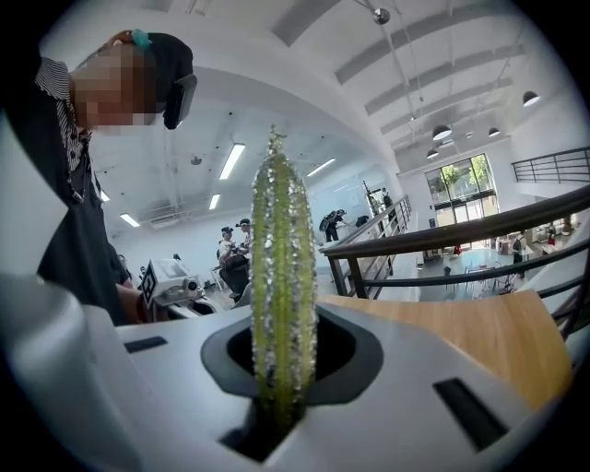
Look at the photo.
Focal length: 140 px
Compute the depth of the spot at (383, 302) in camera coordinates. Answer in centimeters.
roughly 54.0 centimeters

